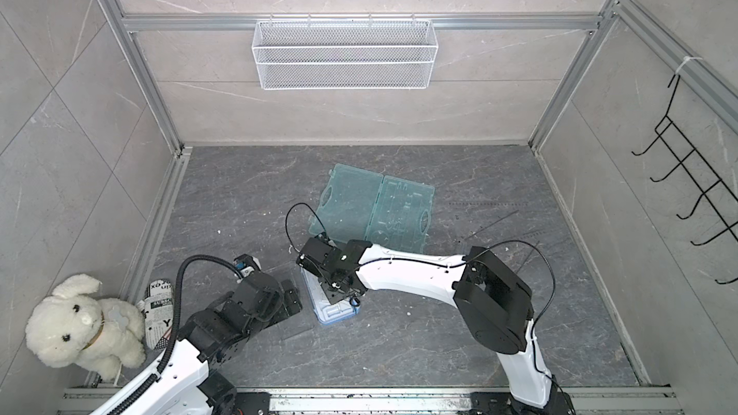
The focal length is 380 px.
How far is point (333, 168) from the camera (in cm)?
115.5
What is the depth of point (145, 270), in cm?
97.5
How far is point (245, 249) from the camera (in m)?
0.99
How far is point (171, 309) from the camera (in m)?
0.86
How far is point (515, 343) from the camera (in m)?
0.49
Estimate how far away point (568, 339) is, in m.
0.85
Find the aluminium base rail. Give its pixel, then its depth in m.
(294, 413), 0.765 m
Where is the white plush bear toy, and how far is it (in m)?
(111, 336), 0.762 m
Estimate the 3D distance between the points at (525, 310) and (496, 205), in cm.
60.1
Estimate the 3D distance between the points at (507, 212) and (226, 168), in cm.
84.2
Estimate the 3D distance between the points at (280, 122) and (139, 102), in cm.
40.2
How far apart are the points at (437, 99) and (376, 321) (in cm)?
66.7
